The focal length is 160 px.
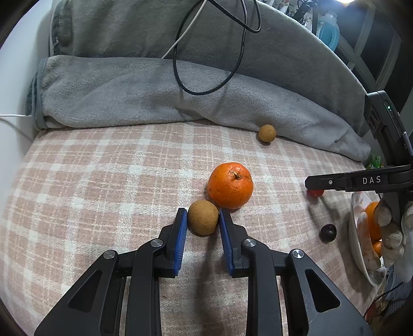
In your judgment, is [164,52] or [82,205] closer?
[82,205]

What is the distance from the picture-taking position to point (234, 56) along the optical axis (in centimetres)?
18.2

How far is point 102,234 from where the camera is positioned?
98 millimetres

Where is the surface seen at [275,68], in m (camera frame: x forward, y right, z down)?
(0.196, 0.115, -0.165)

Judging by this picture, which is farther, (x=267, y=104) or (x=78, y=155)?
(x=267, y=104)

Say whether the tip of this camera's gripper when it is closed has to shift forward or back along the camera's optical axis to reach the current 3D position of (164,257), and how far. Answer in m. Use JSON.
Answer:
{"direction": "back", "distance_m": 0.059}

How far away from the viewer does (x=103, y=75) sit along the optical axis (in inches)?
5.63

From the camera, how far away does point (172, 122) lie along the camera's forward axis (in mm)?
194

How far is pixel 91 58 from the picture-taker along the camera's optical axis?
0.447 feet

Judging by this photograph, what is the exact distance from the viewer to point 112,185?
0.125 metres

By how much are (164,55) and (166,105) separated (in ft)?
0.257

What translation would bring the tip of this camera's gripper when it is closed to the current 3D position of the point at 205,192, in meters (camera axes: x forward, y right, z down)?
(0.017, 0.002, -0.016)

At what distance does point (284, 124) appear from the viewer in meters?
0.218

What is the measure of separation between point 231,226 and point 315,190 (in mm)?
149

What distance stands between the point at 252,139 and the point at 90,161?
0.685 ft

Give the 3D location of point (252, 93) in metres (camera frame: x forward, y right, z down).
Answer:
(0.187, 0.066, -0.105)

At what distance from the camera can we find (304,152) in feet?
0.792

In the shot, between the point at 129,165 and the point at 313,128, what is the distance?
31.2 centimetres

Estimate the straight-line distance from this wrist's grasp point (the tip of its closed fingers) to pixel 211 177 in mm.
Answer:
31

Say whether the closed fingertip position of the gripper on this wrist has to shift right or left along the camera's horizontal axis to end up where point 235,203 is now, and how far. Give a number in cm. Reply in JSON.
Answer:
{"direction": "right", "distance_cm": 2.6}

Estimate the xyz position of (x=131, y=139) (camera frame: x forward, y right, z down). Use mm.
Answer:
(162, -80, -37)

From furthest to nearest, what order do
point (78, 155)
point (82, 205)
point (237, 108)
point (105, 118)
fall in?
point (237, 108)
point (105, 118)
point (78, 155)
point (82, 205)

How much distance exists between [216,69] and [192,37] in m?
0.059

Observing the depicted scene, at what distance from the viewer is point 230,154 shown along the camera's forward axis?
186 millimetres

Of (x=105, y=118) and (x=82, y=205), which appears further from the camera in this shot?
(x=105, y=118)

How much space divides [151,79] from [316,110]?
29.4 cm

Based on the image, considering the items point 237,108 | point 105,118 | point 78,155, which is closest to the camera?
point 78,155
